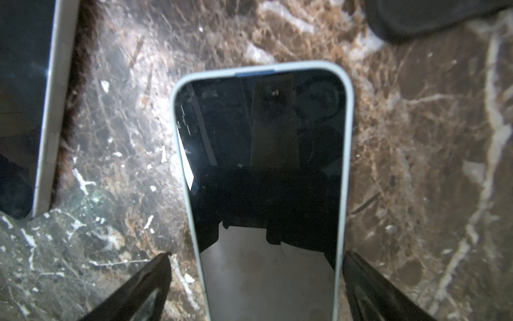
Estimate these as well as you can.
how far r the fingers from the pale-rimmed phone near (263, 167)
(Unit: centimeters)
Distance is 4.8 cm.
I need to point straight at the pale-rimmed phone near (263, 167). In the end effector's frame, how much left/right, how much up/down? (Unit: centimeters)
It's 0.4 cm right and 4.7 cm up in the gripper's frame.
